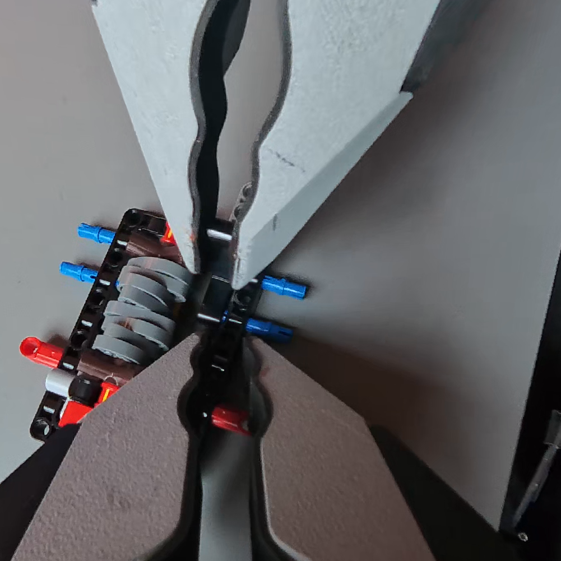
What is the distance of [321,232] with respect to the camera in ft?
0.560

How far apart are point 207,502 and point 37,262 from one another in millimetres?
111

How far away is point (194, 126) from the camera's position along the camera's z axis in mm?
104

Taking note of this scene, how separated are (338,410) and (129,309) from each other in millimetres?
70

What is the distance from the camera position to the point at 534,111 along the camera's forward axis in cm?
18.7

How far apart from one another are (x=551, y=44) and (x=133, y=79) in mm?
162

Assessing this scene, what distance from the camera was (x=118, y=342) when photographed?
0.124 m

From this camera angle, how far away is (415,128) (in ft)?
0.610

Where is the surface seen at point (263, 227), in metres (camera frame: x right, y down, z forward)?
(-0.005, -0.011, 0.113)

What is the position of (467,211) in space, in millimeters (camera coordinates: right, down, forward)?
(62, -20, 172)

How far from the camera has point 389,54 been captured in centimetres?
9.1

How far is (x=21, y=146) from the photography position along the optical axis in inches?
7.45

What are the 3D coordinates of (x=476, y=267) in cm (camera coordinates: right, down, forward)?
(6.4, -0.1, 16.4)

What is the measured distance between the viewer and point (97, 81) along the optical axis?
0.657ft

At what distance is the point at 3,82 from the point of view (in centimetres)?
20.2
